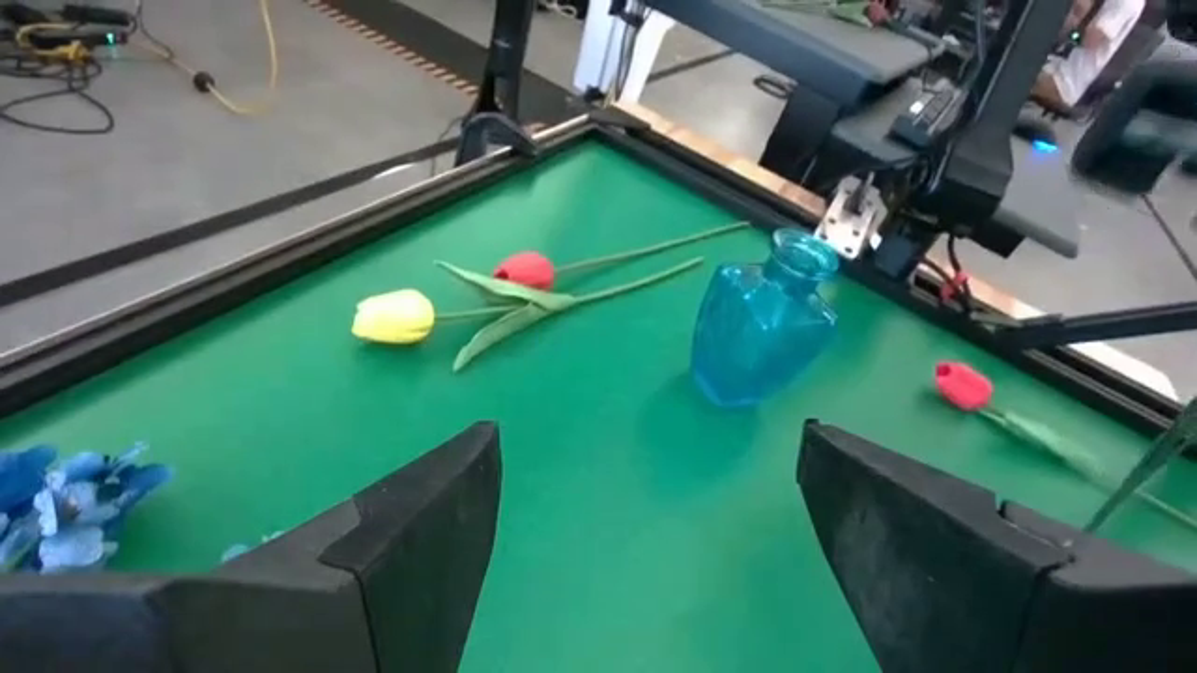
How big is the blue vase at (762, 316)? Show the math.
Physical span ≈ 12.9 cm
Endpoints: (697, 382), (831, 248)
Apparent span = √((831 − 697)² + (382 − 248)²) = 190 px
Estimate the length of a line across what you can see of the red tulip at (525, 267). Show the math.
Physical span ≈ 3.9 cm
Endpoints: (503, 261), (554, 275)
Apparent span = √((554 − 503)² + (275 − 261)²) = 53 px
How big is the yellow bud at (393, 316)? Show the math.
Physical span ≈ 4.7 cm
Endpoints: (356, 316), (434, 316)
Apparent span = 434 − 356 = 78 px
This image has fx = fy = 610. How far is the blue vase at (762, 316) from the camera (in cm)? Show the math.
Depth = focal length × physical span ÷ apparent span = 610 × 12.9 ÷ 190 = 41.4 cm
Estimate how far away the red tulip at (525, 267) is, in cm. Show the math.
Depth = focal length × physical span ÷ apparent span = 610 × 3.9 ÷ 53 = 44.9 cm
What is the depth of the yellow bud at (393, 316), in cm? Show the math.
Depth = focal length × physical span ÷ apparent span = 610 × 4.7 ÷ 78 = 36.8 cm
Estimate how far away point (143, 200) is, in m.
1.631
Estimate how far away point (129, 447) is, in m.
0.290
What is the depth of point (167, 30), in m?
2.361
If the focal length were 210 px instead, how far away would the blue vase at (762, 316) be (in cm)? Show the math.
Depth = focal length × physical span ÷ apparent span = 210 × 12.9 ÷ 190 = 14.3 cm
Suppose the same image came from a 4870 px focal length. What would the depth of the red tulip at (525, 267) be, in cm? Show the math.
Depth = focal length × physical span ÷ apparent span = 4870 × 3.9 ÷ 53 = 358.4 cm
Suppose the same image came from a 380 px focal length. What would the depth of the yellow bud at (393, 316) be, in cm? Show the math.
Depth = focal length × physical span ÷ apparent span = 380 × 4.7 ÷ 78 = 22.9 cm
